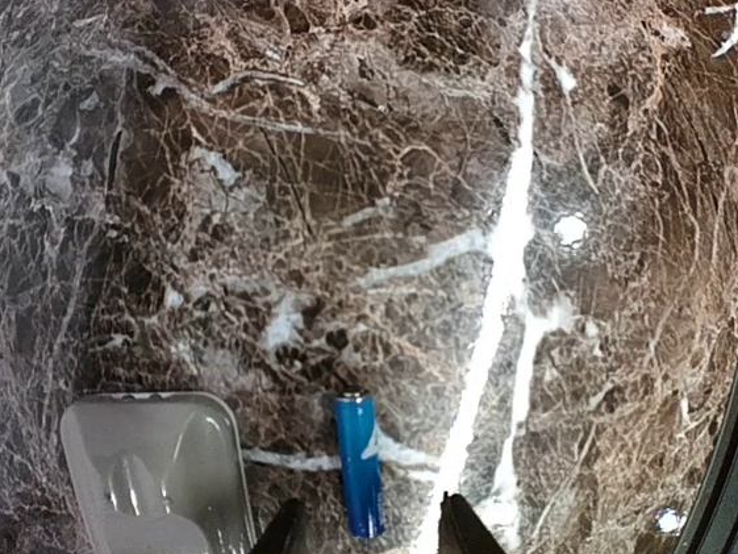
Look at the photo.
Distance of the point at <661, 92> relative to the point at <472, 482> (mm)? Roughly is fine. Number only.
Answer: 146
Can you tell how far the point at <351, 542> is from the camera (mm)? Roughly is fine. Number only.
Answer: 119
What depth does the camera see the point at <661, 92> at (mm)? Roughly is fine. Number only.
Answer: 129
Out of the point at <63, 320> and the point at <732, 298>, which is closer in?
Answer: point at <63, 320>
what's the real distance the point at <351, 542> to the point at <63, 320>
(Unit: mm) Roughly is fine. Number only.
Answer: 107
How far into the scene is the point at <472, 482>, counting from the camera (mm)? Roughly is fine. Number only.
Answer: 123
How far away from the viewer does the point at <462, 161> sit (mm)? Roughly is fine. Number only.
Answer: 121
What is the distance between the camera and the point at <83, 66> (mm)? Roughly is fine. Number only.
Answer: 109
